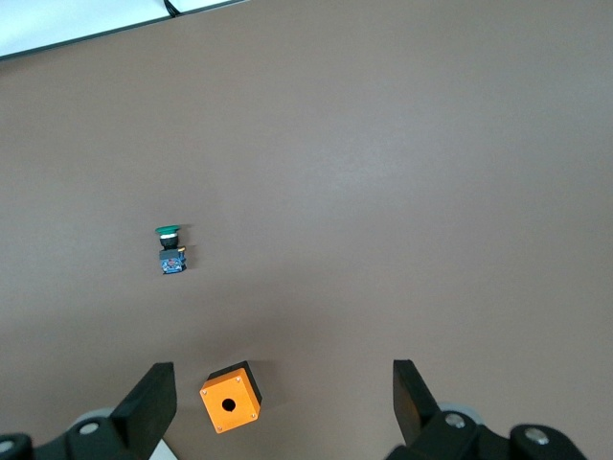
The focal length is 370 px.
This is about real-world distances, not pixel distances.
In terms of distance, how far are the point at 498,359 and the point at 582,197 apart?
0.317m

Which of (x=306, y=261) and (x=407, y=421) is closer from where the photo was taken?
(x=407, y=421)

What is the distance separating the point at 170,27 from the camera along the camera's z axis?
2.022ft

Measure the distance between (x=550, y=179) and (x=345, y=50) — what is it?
1.358ft

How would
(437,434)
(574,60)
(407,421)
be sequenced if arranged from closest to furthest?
(437,434), (407,421), (574,60)

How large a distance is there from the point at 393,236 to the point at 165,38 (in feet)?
1.672

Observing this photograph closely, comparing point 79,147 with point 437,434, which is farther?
point 79,147

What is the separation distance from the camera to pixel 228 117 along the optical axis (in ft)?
2.054

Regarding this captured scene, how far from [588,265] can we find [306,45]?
24.26 inches

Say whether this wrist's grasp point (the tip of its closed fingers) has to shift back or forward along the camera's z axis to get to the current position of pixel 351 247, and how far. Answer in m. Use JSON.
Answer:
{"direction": "forward", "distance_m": 0.476}

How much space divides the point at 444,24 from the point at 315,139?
28.9cm

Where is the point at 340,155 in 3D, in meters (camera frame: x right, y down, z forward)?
(0.054, -0.129, 0.630)

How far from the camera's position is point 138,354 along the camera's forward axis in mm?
650

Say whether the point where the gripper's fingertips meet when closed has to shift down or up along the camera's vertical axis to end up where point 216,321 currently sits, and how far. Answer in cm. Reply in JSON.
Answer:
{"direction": "down", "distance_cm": 9.7}

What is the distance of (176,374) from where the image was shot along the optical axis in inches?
25.66

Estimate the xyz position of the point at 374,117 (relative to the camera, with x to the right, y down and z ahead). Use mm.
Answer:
(112, -193, 626)

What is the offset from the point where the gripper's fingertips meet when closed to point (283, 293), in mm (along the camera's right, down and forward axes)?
(-32, 48, 481)

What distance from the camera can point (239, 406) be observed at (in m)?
0.599

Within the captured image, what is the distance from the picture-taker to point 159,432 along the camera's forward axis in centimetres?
13.4

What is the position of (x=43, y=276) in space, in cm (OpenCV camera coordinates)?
(-46.3, 7.8, 64.1)

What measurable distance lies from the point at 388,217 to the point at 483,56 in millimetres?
314

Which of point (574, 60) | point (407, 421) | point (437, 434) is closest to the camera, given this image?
point (437, 434)

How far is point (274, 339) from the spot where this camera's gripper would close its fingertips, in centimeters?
50.5

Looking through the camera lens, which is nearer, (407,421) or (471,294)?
(407,421)

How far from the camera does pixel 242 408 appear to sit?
1.968ft

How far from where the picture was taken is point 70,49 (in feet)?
2.026

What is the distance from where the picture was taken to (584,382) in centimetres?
65.1
